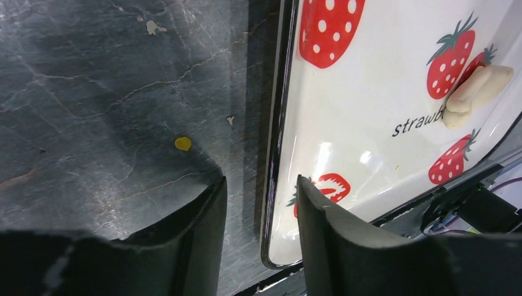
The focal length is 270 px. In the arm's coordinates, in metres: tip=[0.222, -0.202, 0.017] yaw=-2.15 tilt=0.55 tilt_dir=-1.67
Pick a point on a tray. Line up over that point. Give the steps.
Tray: at (361, 137)
Where the gripper would land: (252, 170)
Offset right in the picture ≈ 0.086 m
Offset up in the picture ≈ -0.004 m
Picture right, in the arm's axes = (cos(yaw), sin(yaw)) = (cos(-2.15), sin(-2.15)) = (-0.547, -0.837)
Picture up, in the arm's axes = (-sin(yaw), cos(yaw)) = (0.837, -0.547)
Move = offset right * picture right + offset up * picture up = 0.086 * (-0.547, -0.837) + (-0.004) * (0.837, -0.547) = (-0.050, -0.070) m
New position = tip + move = (0.222, -0.202) + (-0.050, -0.070) = (0.172, -0.272) m
Distance to move = sqrt((-0.050)^2 + (-0.070)^2) = 0.086 m
Lined up before moving (within 0.02 m)? 0.086 >= 0.02, so no
